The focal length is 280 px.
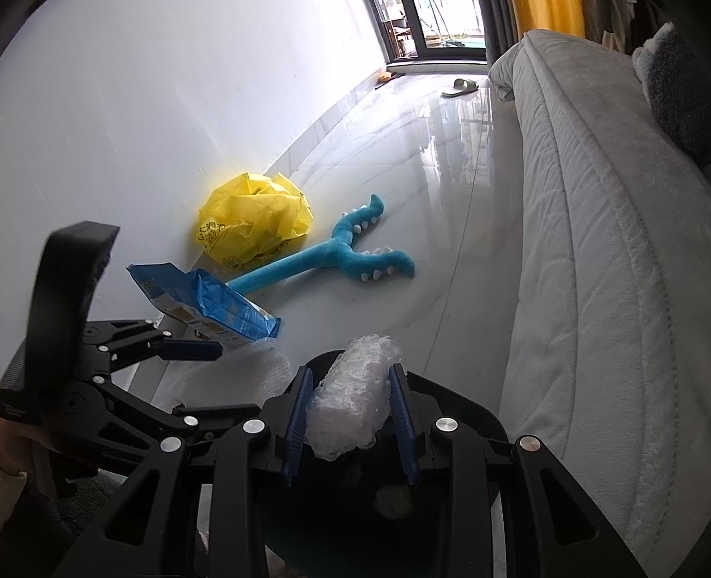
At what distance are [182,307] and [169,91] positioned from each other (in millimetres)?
636

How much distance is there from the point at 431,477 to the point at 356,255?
61.4 centimetres

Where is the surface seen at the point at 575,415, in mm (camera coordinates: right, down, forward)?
(117, 65, 104)

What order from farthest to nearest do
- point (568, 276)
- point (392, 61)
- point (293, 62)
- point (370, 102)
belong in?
point (392, 61)
point (370, 102)
point (293, 62)
point (568, 276)

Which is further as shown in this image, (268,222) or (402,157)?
(402,157)

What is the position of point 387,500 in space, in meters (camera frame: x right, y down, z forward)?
(0.053, 0.342, 0.367)

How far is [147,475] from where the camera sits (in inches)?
1.76

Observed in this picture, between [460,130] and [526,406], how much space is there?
1.078 metres

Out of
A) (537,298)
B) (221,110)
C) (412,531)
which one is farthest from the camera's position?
(221,110)

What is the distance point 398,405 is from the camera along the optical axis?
9.3cm

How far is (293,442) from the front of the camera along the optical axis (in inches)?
2.92

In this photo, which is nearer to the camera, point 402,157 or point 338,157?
point 402,157

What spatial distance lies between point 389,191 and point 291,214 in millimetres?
303

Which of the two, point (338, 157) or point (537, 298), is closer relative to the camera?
point (537, 298)

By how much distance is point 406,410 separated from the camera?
0.084 metres

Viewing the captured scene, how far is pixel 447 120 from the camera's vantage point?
3.266 feet

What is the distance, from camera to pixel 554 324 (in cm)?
16.3

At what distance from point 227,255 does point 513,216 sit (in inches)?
30.74

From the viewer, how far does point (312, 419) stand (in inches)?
4.24

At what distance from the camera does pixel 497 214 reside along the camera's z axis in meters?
0.661

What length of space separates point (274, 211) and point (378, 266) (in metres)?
0.324

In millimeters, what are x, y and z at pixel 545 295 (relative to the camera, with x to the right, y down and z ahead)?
(156, 4, 195)

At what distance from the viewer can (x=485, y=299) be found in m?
0.550
